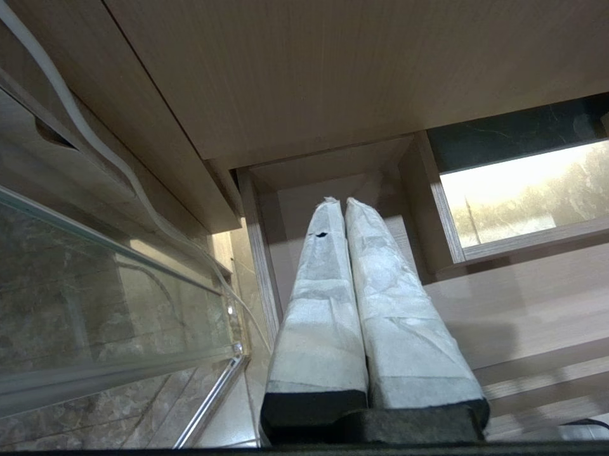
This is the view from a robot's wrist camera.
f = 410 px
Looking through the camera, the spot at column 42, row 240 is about 28.8 centimetres away.
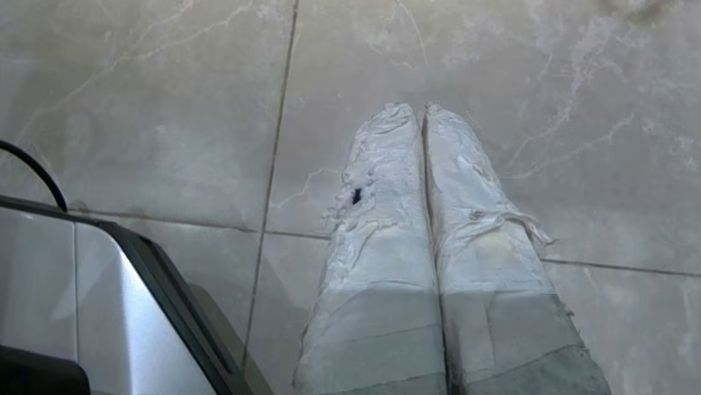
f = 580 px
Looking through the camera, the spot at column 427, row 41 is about 65.6 centimetres away.
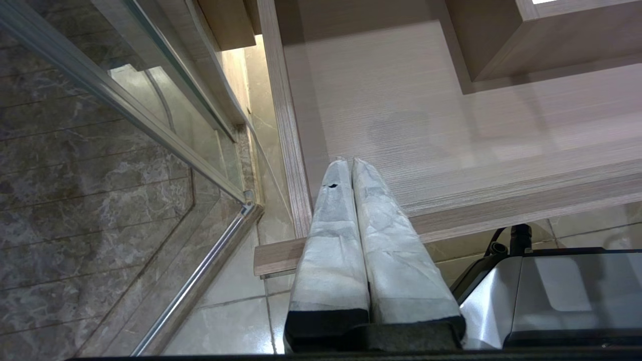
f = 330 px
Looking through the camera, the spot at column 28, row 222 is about 62.4 centimetres away.
